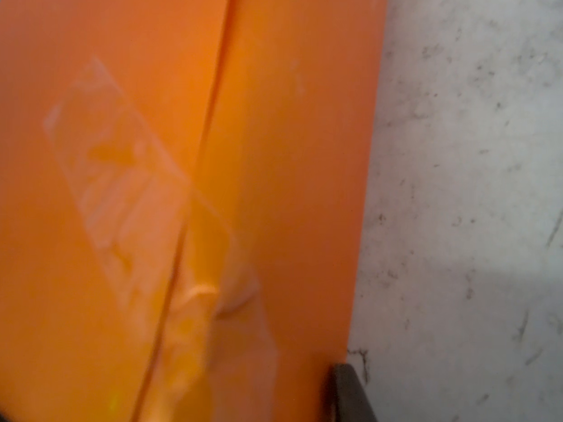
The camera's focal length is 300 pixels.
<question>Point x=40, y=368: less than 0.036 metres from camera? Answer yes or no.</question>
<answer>no</answer>
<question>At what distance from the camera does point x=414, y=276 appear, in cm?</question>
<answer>9.9 centimetres</answer>
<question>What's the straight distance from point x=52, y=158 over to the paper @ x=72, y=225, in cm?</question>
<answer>2.3 centimetres</answer>
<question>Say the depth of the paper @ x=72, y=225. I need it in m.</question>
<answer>0.079 metres</answer>
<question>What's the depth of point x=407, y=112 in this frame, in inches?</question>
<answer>4.5 inches</answer>
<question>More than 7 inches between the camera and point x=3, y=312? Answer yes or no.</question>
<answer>no</answer>
